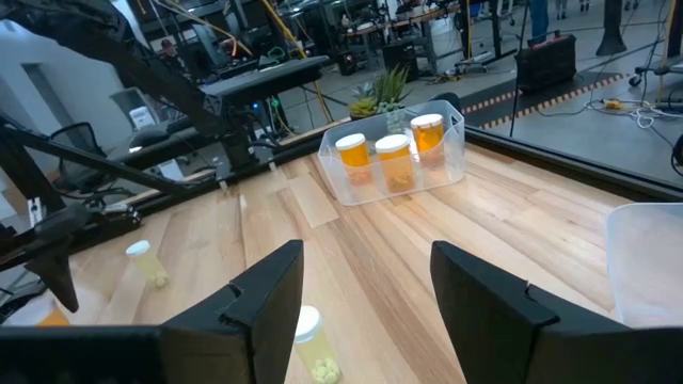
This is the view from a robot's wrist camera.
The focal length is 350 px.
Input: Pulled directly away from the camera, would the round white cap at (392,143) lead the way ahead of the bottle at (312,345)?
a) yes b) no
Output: a) yes
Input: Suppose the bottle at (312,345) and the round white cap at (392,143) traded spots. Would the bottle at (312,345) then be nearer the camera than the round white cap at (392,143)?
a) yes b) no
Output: b) no
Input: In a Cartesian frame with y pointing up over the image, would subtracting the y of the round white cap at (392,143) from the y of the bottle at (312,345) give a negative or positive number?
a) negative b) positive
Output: a) negative
